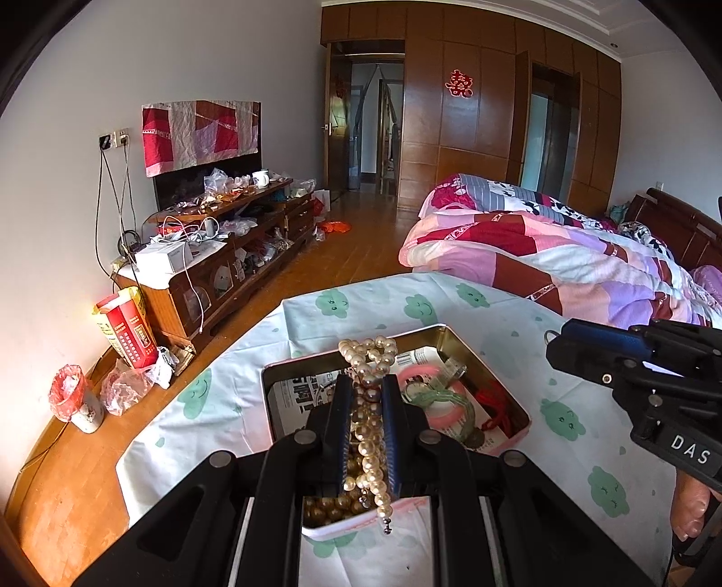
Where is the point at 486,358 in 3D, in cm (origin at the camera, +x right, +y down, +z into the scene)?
(14.9, 5.7, 31.1)

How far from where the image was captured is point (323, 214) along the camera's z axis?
8.707 feet

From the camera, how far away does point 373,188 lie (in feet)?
13.459

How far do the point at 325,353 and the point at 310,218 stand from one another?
1.963 m

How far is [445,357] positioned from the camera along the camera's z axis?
302 mm

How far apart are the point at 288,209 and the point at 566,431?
1799 millimetres

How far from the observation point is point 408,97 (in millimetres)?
2281

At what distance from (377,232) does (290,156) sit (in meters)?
1.063

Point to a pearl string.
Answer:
(368, 434)

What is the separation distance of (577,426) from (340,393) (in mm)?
284

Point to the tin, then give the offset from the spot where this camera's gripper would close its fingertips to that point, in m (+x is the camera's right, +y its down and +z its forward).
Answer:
[456, 337], offset (0.096, -0.008, 0.145)

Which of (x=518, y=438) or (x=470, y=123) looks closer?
(x=518, y=438)

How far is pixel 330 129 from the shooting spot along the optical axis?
8.765ft

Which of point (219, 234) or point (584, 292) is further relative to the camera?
point (219, 234)

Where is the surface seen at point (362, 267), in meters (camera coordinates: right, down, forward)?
(-0.009, -0.283, 1.808)

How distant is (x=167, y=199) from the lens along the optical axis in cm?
104.2

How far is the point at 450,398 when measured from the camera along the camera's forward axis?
0.240 m

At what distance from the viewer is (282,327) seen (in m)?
0.326

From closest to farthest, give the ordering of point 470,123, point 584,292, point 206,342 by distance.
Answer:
point 584,292 < point 206,342 < point 470,123
